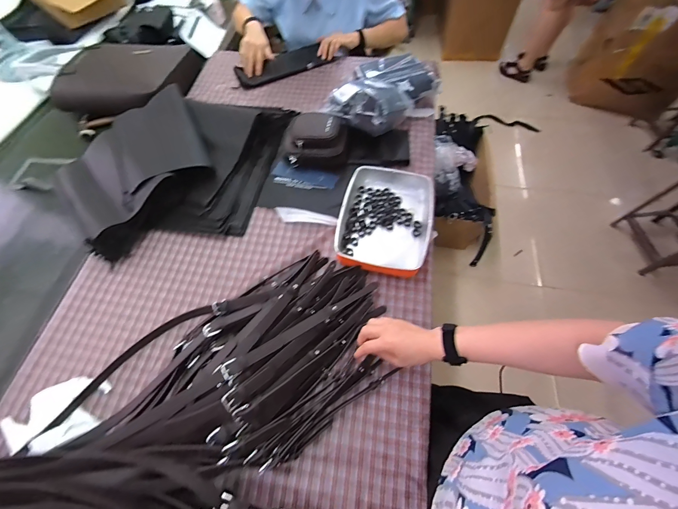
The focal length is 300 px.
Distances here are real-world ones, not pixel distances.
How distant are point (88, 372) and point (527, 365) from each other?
76.9cm

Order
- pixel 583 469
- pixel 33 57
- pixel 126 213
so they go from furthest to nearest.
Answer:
pixel 33 57
pixel 126 213
pixel 583 469

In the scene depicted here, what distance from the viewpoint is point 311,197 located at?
0.78m

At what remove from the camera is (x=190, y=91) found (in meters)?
0.97

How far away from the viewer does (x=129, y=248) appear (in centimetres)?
72.0

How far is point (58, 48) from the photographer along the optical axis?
107.1 cm

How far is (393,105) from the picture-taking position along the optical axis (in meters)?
0.84

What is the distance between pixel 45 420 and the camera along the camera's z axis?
53.4 centimetres

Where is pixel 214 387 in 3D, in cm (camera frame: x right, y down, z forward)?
(-21.3, 22.7, 51.4)

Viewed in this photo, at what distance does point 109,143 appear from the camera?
0.80 metres

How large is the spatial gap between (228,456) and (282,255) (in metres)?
0.39

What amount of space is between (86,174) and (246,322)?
0.61 meters

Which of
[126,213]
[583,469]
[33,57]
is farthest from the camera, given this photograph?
[33,57]

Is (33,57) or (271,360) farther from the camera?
(33,57)

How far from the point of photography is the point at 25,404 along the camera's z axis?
56.4cm

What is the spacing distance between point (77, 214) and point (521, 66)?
2.28 metres

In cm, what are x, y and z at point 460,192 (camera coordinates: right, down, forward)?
(56.3, -28.5, 138.9)

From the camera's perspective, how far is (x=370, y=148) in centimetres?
81.6

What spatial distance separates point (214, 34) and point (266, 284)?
104.7 centimetres

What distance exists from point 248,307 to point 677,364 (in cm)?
57.1

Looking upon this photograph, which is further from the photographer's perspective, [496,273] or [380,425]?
[496,273]

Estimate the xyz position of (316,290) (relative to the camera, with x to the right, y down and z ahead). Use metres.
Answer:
(-0.045, 0.073, 0.615)
